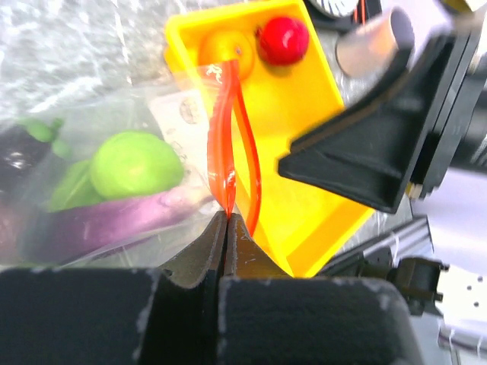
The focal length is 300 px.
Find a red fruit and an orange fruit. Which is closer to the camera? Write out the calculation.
Red fruit: pixel (283, 43), depth ≈ 42.7 cm
Orange fruit: pixel (222, 46), depth ≈ 37.7 cm
Comparison: 37.7 < 42.7
Answer: orange fruit
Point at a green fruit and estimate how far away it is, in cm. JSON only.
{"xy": [134, 163], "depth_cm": 24.4}
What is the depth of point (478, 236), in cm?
65.6
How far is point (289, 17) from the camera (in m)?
0.435
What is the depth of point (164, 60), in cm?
38.8
